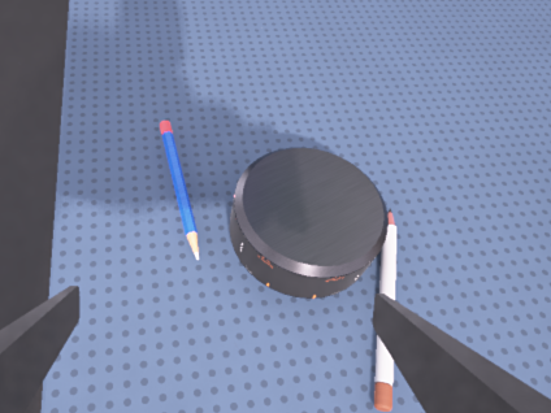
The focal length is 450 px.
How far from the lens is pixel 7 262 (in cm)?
87.9

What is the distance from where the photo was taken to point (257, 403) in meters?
0.220

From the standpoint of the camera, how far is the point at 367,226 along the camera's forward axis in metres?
0.247

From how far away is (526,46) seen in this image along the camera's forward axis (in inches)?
17.07

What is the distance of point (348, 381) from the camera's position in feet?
0.769

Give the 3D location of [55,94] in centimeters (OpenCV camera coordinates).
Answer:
(-59.1, -30.2, 115.7)

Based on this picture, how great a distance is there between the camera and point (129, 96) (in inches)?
12.49

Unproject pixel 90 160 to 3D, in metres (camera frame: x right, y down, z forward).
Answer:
(-0.119, -0.030, 0.280)

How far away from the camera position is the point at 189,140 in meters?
0.304

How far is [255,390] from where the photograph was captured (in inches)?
8.77
